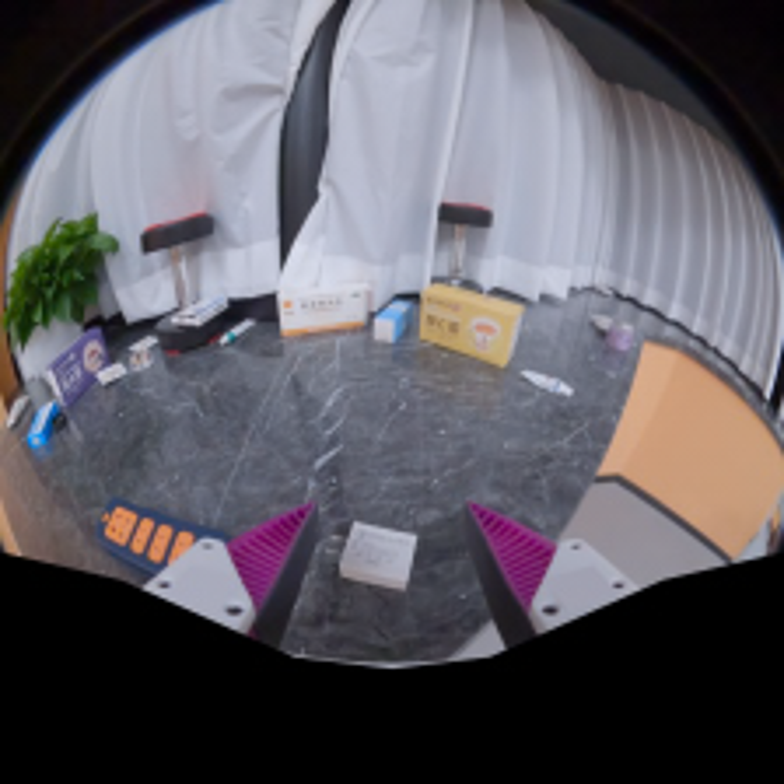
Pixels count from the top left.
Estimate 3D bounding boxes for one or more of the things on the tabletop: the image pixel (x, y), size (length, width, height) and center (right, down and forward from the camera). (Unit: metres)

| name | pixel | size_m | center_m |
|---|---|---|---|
| small white box | [372, 554] | [0.051, 0.042, 0.029] | [-0.010, 0.131, 0.211] |

